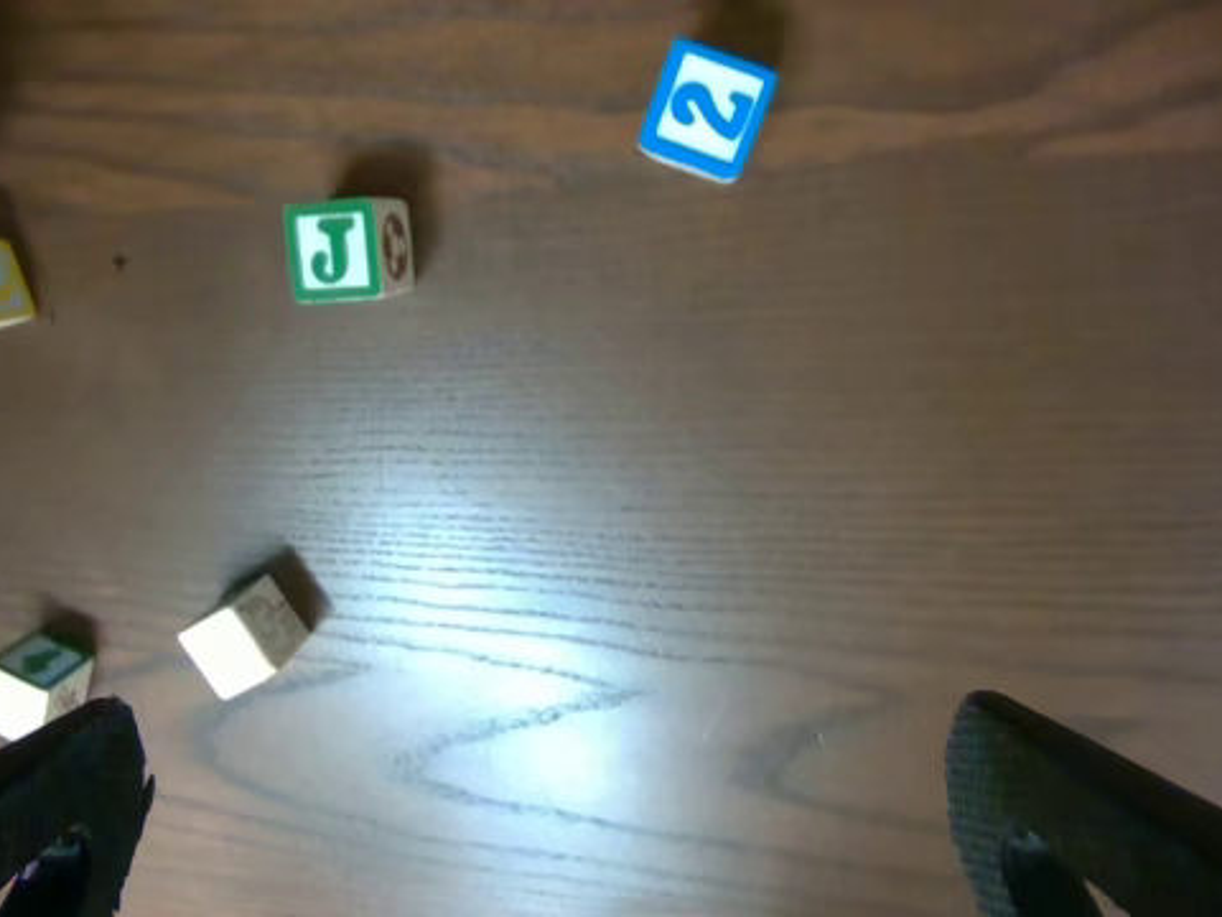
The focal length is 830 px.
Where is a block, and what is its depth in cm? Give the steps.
Position in the image: (706, 113)
Edges: (654, 94), (757, 130)
Span in the image = sqrt((757 - 654)**2 + (130 - 94)**2) = 109 px
Actual span ~ 2.9 cm
Distance from the camera = focal length * actual span / span in the image = 830 * 2.9 / 109 = 22.1 cm
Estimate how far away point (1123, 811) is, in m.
0.066
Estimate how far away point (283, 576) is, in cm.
32.4
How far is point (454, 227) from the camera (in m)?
0.272
